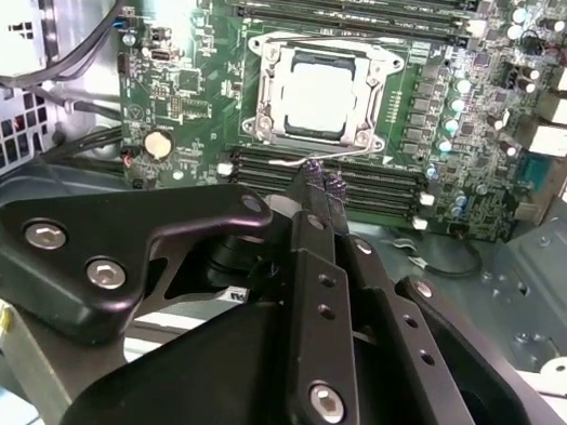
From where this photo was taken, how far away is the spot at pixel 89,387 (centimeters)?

5.9 centimeters

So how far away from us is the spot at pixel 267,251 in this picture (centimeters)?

11.7 centimeters

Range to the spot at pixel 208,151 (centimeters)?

32.4 centimeters

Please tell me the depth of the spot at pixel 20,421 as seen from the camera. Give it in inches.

10.4 inches

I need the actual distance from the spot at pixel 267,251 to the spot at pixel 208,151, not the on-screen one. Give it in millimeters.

221 millimeters

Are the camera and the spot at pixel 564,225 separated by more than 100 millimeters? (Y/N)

Y

